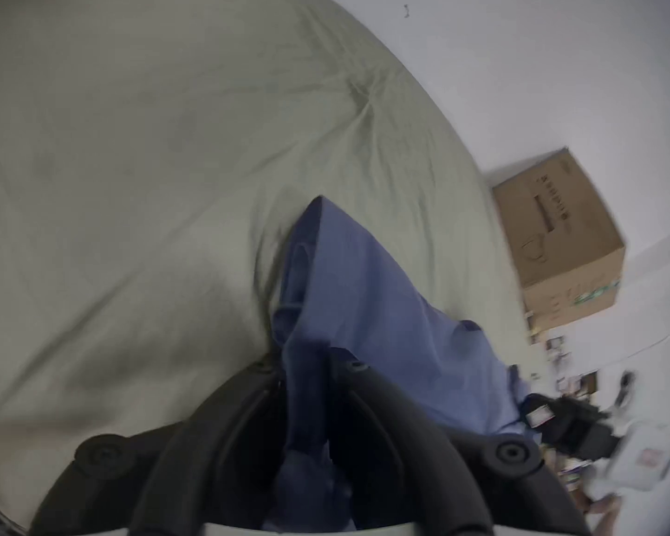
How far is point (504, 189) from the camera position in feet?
3.73

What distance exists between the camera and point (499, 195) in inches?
45.02

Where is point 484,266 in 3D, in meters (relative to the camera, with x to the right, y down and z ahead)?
(0.270, 0.002, 0.433)

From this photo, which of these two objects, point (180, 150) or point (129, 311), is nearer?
point (129, 311)

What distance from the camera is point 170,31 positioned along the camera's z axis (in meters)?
0.11

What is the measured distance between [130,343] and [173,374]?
0.058 feet

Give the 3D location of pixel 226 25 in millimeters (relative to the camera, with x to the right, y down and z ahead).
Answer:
(-92, -217, 154)

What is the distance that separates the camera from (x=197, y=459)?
4.3cm

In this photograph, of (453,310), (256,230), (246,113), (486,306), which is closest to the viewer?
(256,230)

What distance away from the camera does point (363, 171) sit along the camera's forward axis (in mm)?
211

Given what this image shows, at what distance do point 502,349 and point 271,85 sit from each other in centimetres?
52.6

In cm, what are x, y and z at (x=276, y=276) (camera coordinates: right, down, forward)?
(-2.7, 0.4, 12.0)

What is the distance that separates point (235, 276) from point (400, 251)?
0.14m

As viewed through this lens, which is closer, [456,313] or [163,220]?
[163,220]

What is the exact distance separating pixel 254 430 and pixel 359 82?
1.260ft

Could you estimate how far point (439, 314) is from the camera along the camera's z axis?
22.0cm

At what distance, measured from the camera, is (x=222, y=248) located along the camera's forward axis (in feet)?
0.33

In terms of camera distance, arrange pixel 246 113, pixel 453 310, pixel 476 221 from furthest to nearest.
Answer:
pixel 476 221, pixel 453 310, pixel 246 113

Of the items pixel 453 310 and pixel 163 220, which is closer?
pixel 163 220

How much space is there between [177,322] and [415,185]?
0.28 m

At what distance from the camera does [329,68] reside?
253 mm

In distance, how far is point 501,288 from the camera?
1.747 ft

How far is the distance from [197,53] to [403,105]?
1.339 feet
